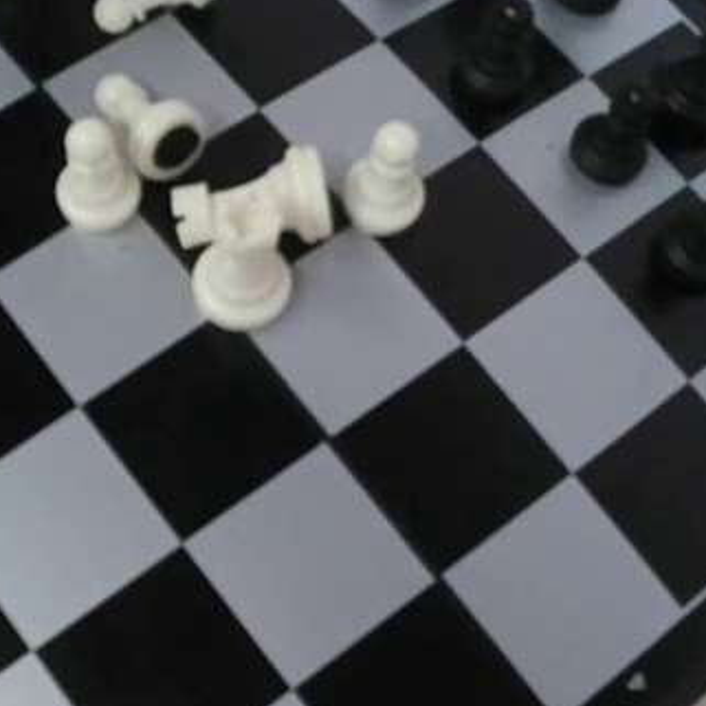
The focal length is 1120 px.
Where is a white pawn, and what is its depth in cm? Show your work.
Position in the image: (383, 192)
Edge pixels: (346, 183), (418, 175)
Apparent size = √((418 - 346)² + (183 - 175)²) = 72 px
Real size ≈ 1.4 cm
Distance = focal length × real size / apparent size = 1120 × 1.4 / 72 = 21.8 cm
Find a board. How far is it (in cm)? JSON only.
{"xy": [232, 636], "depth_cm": 19.0}
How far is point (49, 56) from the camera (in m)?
0.22
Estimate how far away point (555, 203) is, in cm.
21.5
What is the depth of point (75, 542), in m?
0.19
